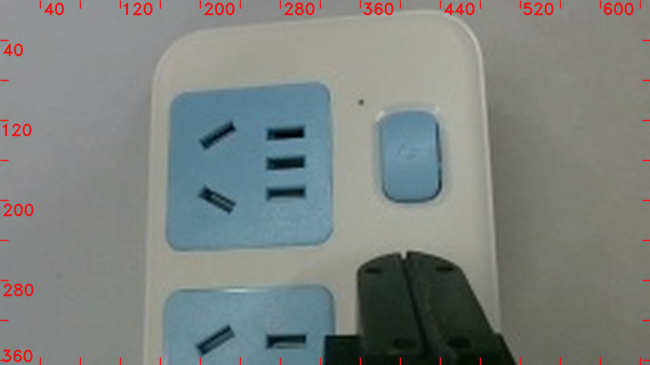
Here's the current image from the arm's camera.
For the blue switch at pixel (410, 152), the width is 12 mm.
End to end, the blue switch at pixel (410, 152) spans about 19 mm.
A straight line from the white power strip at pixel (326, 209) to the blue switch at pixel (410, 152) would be 21 mm long.
